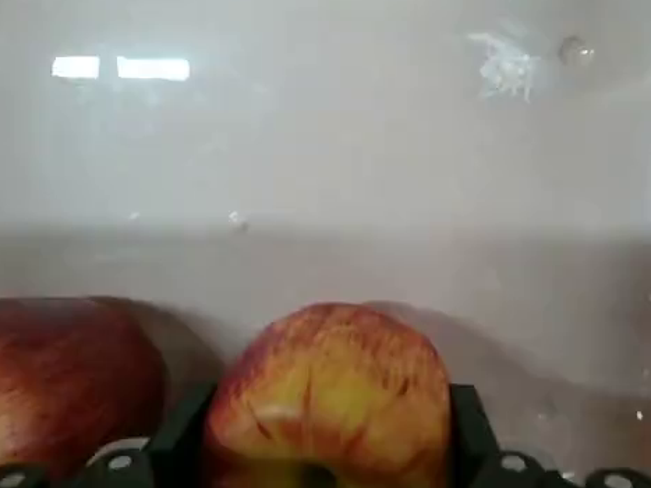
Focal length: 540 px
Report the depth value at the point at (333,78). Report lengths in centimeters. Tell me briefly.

The range from the camera to the point at (333,78) is 16.6 cm.

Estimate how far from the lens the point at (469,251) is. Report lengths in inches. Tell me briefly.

The point at (469,251) has a depth from the camera of 6.7 in.

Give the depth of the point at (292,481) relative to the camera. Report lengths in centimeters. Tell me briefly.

The depth of the point at (292,481) is 12.1 cm.

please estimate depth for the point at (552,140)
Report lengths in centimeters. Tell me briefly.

The point at (552,140) is at a depth of 16.1 cm.

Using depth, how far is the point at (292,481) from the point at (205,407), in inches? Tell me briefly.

The distance from the point at (292,481) to the point at (205,407) is 1.1 in.

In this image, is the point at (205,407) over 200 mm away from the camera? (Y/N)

N.

